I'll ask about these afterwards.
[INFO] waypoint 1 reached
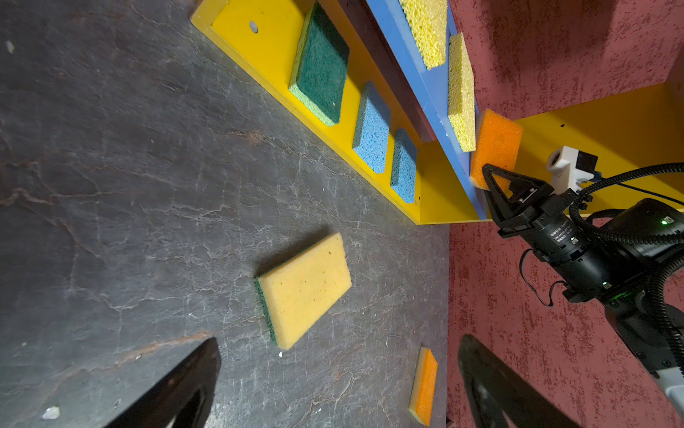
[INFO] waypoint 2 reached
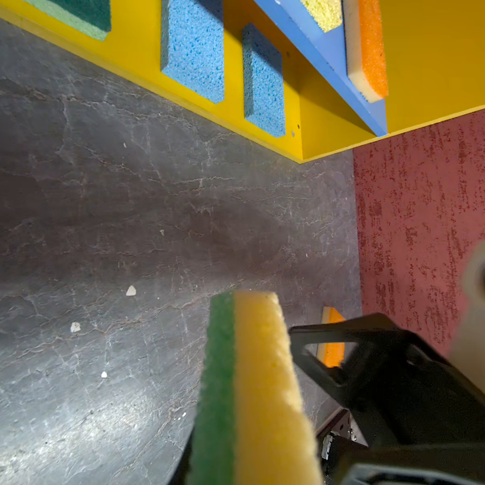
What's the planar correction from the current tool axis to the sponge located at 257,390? 0.004 m right; 0.035 m up.
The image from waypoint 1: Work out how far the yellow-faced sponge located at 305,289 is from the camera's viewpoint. About 0.251 m.
